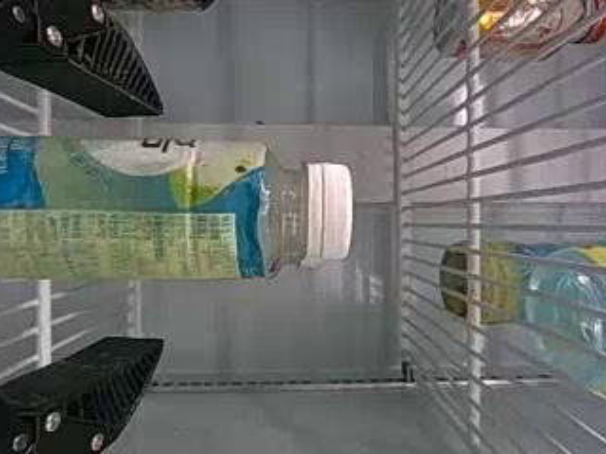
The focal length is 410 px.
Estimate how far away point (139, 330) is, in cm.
42.1
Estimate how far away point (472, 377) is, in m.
0.27
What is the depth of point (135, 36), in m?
0.44
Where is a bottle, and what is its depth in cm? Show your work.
Location: (91, 209)
Endpoints: (159, 139), (159, 277)
Apparent size = 277 − 139 = 138 px
Physical size ≈ 5.3 cm
Depth = focal length × physical size ÷ apparent size = 410 × 5.3 ÷ 138 = 15.7 cm
